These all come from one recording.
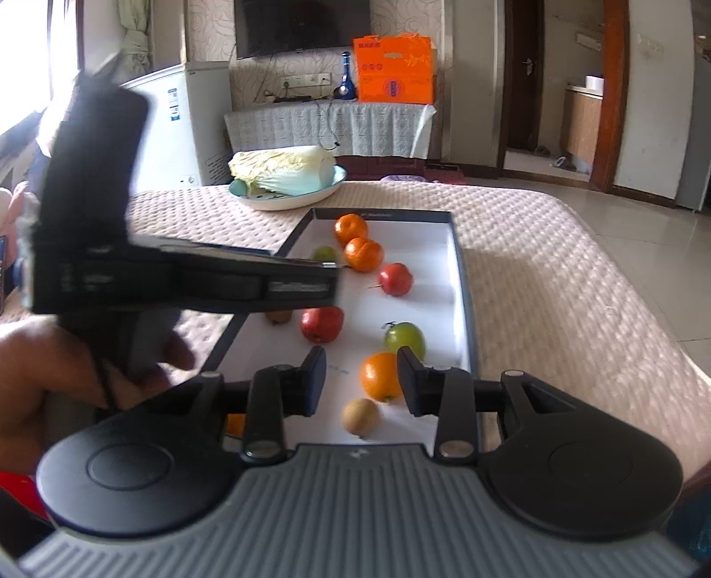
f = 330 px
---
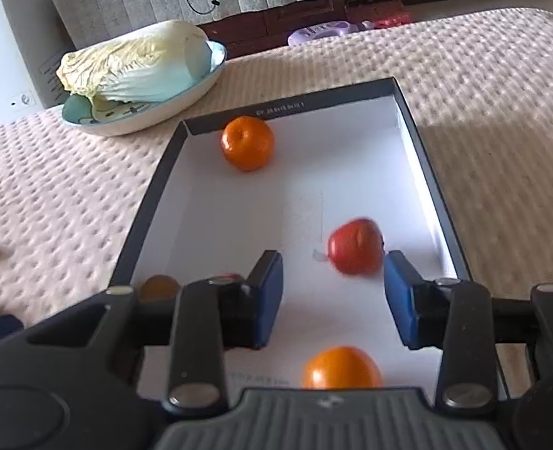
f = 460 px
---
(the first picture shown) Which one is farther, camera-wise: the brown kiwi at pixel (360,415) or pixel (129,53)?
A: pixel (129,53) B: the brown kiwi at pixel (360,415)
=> A
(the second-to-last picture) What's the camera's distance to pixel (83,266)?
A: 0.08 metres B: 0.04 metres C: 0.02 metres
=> A
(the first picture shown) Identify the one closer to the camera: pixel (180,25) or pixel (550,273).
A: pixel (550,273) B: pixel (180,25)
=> A
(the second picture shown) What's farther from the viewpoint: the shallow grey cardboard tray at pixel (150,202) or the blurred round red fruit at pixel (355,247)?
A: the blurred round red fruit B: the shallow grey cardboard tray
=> B
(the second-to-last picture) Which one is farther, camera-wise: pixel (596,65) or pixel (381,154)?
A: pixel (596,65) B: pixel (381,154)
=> A
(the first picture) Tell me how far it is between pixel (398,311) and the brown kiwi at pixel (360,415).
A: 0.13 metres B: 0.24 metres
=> A
